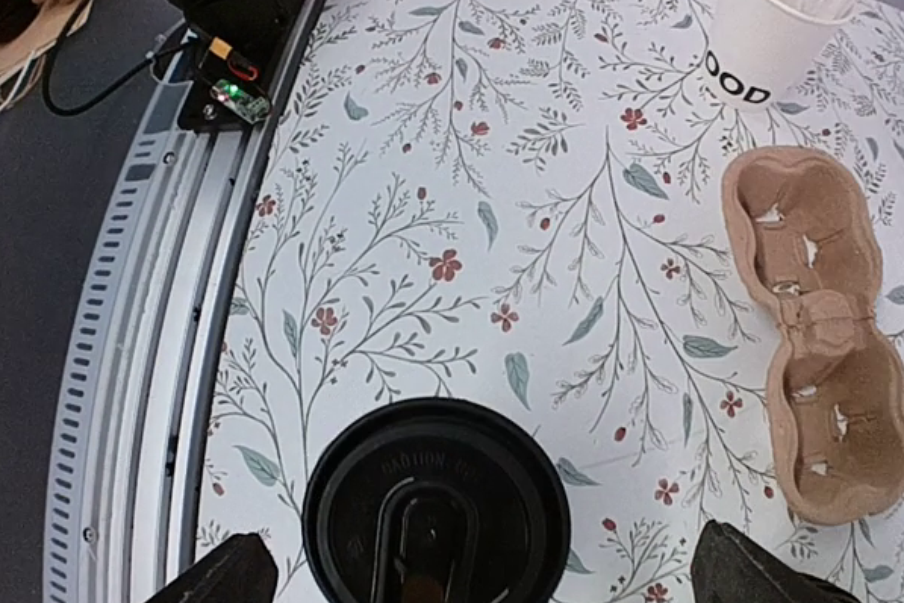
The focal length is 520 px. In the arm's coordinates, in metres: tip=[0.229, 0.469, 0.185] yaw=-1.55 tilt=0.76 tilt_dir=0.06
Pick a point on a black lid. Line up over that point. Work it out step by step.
Black lid: pixel (438, 532)
Where the gripper would land: (487, 532)
Gap right in the image: about -0.015 m
Gap up in the image: about 0.000 m
Image right, in the arm's axes = (cos(yaw), sin(yaw)) = (cos(-1.55), sin(-1.55)) = (0.021, -1.000)
Image up, in the arm's axes = (-sin(yaw), cos(yaw)) = (1.000, 0.021)
Move = gap right * image right + gap up * image up = -0.015 * (0.021, -1.000) + 0.000 * (1.000, 0.021) = (0.000, 0.015) m
New position = tip + move = (0.229, 0.469) + (0.000, 0.015) = (0.229, 0.484) m
Length of the move = sqrt(0.000^2 + 0.015^2) = 0.015 m
Lined up to begin with (within 0.02 m)? 0.015 < 0.02, so yes
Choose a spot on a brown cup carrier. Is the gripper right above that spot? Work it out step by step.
Brown cup carrier: pixel (795, 209)
Where the gripper would land: (487, 532)
Gap right in the image: about 0.205 m
Gap up in the image: about 0.164 m
Image right, in the arm's axes = (cos(yaw), sin(yaw)) = (cos(-1.55), sin(-1.55)) = (0.021, -1.000)
Image up, in the arm's axes = (-sin(yaw), cos(yaw)) = (1.000, 0.021)
Move = gap right * image right + gap up * image up = 0.205 * (0.021, -1.000) + 0.164 * (1.000, 0.021) = (0.168, -0.202) m
New position = tip + move = (0.229, 0.469) + (0.168, -0.202) = (0.397, 0.267) m
Length of the move = sqrt(0.168^2 + (-0.202)^2) = 0.263 m
Lined up (within 0.02 m)? 0.263 >= 0.02, so no
